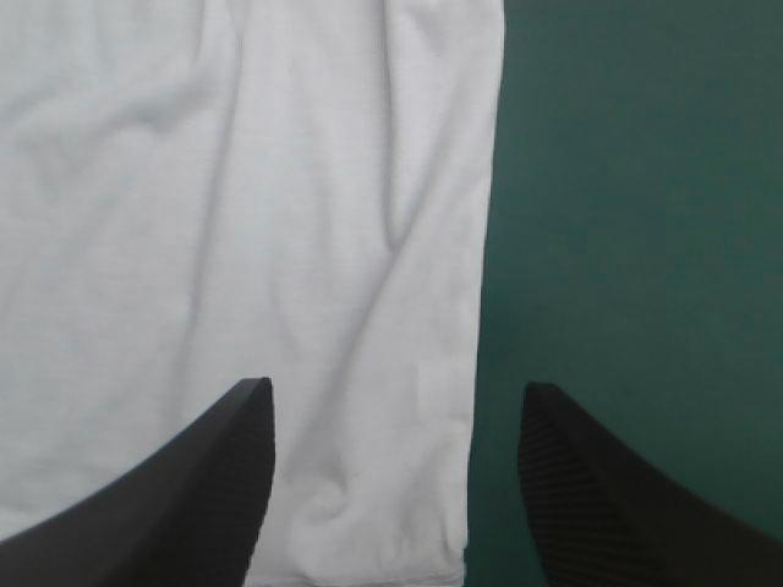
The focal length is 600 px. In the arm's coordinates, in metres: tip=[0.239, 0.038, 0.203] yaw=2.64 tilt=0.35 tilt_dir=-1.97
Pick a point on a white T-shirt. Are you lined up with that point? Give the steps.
White T-shirt: pixel (246, 184)
Spot straight below the gripper: (402, 340)
Gap right in the image ≈ -0.065 m
Gap up in the image ≈ 0.062 m
Image right, in the arm's axes = (cos(yaw), sin(yaw)) = (cos(2.64), sin(2.64)) = (-0.877, 0.481)
Image up, in the arm's axes = (-sin(yaw), cos(yaw)) = (-0.481, -0.877)
Move = gap right * image right + gap up * image up = -0.065 * (-0.877, 0.481) + 0.062 * (-0.481, -0.877) = (0.027, -0.086) m
Goal = tip + move = (0.239, 0.038) + (0.027, -0.086) = (0.266, -0.048) m
Length of the move = sqrt(0.027^2 + (-0.086)^2) = 0.090 m
Lined up (within 0.02 m)? 0.090 >= 0.02, so no
